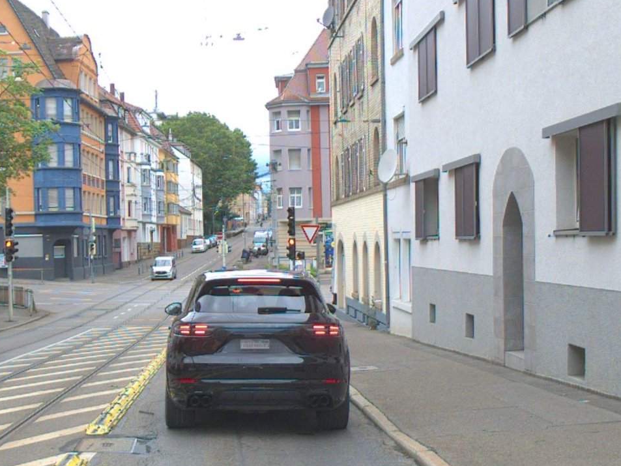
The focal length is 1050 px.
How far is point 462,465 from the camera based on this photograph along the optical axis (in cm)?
878

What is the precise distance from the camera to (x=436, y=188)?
918 inches

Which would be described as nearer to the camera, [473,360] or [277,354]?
[277,354]

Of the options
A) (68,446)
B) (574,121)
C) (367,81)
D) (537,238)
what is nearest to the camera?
(68,446)

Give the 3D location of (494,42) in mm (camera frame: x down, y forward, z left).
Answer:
(-2882, 17095, -2920)

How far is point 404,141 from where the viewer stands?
2711 cm

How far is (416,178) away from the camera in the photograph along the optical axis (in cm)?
2428

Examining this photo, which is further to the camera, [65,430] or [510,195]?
[510,195]

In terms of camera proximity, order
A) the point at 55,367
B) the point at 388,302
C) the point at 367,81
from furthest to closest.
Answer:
the point at 367,81 > the point at 388,302 > the point at 55,367

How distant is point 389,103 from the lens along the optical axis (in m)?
28.9

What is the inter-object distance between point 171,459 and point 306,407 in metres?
1.57

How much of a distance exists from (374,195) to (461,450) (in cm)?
2203

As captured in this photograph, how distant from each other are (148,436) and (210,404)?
3.44 feet

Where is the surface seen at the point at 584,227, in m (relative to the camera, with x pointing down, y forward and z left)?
(-0.05, 12.99, -3.32)

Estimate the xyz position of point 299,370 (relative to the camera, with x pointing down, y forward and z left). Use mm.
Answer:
(1286, 10311, 110)

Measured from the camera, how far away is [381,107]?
3053cm

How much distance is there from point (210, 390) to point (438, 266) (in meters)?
12.3

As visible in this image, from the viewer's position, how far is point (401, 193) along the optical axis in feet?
88.7

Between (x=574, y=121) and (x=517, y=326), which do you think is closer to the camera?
(x=574, y=121)

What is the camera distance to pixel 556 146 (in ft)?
46.8

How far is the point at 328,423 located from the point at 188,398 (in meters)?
1.57

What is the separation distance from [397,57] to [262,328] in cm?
1852

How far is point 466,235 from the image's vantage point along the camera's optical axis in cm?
1911
